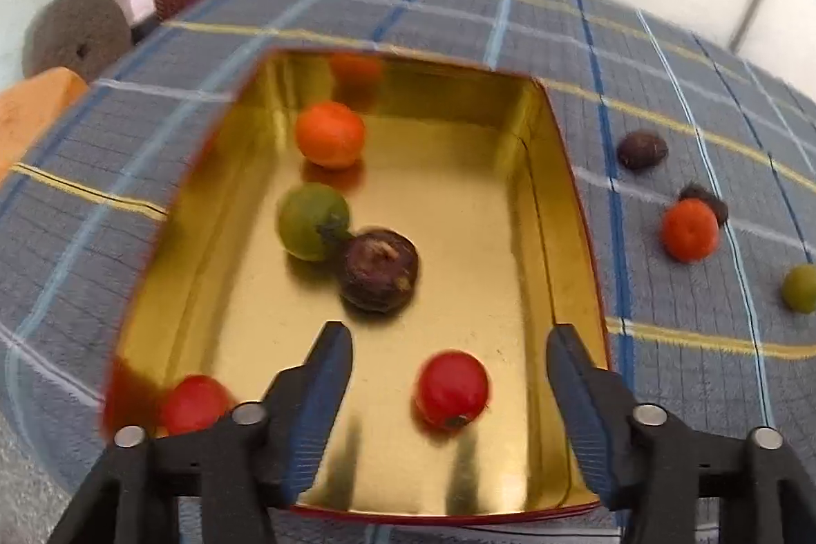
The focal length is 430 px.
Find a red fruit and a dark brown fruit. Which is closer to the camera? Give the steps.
Red fruit: pixel (450, 396), depth ≈ 14.4 cm
Dark brown fruit: pixel (377, 271), depth ≈ 17.9 cm
Comparison: 14.4 < 17.9
Answer: red fruit
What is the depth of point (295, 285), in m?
0.194
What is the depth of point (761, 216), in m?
0.291
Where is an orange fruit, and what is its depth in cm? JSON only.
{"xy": [688, 230], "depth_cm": 22.7}
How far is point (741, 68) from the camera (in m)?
0.527
